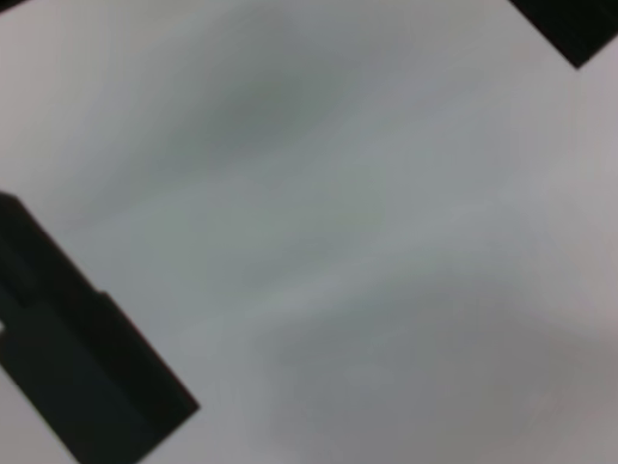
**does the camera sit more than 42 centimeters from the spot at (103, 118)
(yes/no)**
no

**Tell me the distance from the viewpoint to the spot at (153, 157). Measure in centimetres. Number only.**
21.3

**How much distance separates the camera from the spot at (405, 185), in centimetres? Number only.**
20.3

